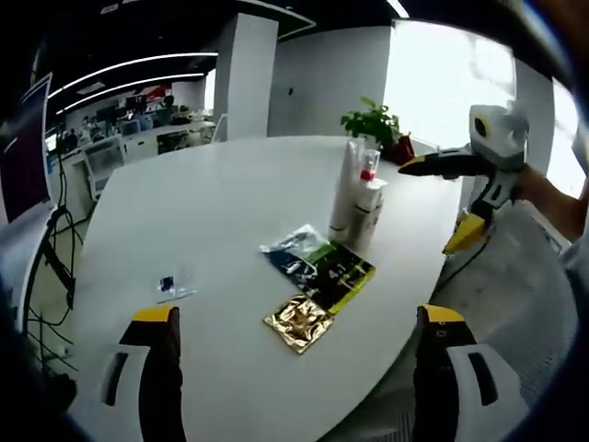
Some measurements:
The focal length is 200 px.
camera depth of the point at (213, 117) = 264.1 cm
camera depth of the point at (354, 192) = 29.7 cm
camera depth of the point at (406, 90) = 177.1 cm
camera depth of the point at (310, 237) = 35.6 cm
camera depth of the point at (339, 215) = 32.2 cm
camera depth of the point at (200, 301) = 21.8 cm
